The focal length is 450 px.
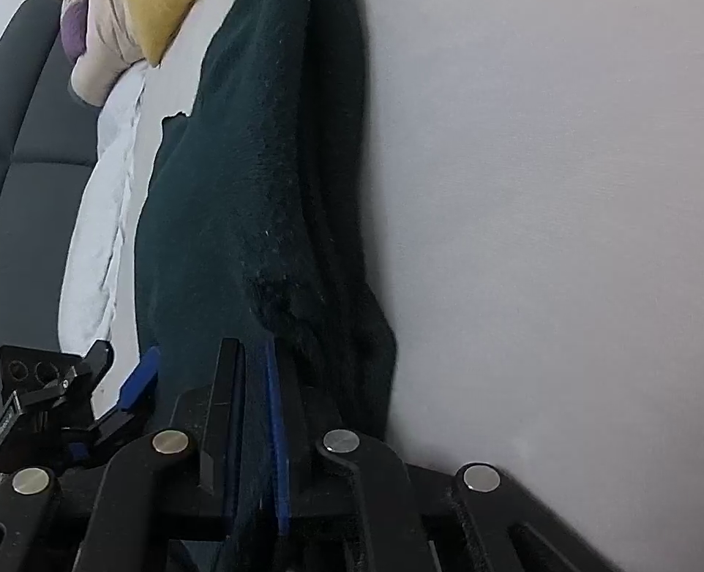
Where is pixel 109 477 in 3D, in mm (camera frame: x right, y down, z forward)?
(-40, 35, 66)

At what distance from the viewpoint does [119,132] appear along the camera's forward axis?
47.92 inches

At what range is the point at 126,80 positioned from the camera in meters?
1.20

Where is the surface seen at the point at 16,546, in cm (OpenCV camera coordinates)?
(-4.8, 4.2, 4.6)

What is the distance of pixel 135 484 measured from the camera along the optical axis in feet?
0.22

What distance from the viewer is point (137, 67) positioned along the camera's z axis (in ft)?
3.92

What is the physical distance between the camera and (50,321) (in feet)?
5.01

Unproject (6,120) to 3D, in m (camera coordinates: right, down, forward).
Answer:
(-1.486, -0.720, 1.450)

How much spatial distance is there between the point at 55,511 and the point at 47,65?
2.25 meters

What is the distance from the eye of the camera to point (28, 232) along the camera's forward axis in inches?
59.78

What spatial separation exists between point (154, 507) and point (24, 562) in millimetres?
24

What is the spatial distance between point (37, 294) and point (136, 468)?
189.7 cm

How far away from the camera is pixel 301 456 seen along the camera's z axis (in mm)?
83

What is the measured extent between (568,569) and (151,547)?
6.7 cm

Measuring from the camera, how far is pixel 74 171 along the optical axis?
5.329ft

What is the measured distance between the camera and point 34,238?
152.8 cm

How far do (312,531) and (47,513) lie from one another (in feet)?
0.15

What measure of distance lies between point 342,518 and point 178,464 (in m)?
0.03
